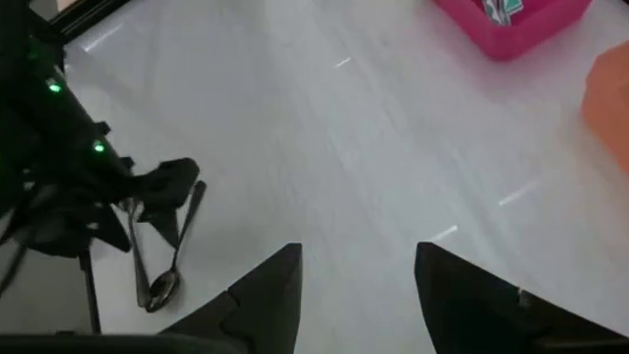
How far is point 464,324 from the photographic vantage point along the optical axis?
7.6 centimetres

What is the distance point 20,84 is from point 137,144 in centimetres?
31.0

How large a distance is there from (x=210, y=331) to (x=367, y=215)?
0.365 meters

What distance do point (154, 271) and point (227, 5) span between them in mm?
426

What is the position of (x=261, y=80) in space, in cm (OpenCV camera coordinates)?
(-7.4, -13.5, 53.9)

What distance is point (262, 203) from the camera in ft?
1.522

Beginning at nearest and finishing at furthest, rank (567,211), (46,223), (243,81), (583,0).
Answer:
(46,223), (567,211), (583,0), (243,81)

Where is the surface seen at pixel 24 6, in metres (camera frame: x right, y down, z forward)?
(-0.212, -0.124, 0.283)

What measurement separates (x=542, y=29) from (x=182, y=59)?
0.500m

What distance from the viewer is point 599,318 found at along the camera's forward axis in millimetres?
311

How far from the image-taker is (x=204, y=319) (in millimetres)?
62

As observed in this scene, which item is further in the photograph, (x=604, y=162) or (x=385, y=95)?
(x=385, y=95)

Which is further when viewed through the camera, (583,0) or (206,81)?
(206,81)

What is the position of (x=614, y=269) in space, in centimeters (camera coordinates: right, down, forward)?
(26.3, 8.0, 32.1)

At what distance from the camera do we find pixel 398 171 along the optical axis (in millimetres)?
421

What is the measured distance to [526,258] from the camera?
34.7 cm

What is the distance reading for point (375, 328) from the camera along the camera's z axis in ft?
1.207

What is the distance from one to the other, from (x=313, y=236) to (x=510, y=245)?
0.201 meters

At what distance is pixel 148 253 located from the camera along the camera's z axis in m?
0.494

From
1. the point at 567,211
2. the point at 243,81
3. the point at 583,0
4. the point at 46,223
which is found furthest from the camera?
the point at 243,81

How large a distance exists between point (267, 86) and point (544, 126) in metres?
0.342

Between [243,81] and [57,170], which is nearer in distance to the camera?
[57,170]

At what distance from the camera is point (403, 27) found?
49.0 centimetres
